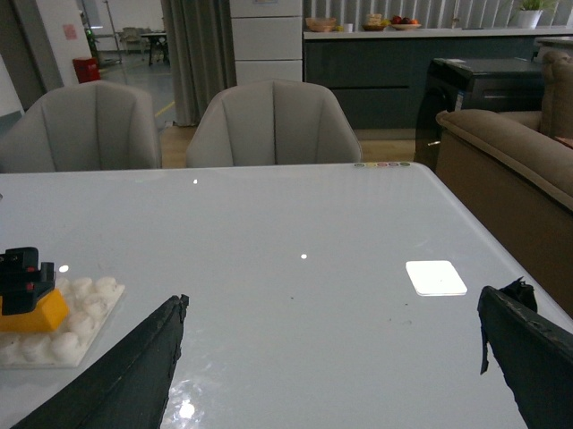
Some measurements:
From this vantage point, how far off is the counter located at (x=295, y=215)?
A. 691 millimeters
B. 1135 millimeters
A
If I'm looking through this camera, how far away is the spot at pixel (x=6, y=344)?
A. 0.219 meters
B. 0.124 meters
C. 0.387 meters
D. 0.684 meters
C
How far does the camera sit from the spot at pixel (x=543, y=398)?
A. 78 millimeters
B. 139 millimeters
A
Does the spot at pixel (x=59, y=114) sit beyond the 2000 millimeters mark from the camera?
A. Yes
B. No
B
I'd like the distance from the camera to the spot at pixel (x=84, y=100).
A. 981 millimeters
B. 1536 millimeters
A
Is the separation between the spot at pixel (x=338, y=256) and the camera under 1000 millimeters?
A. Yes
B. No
A
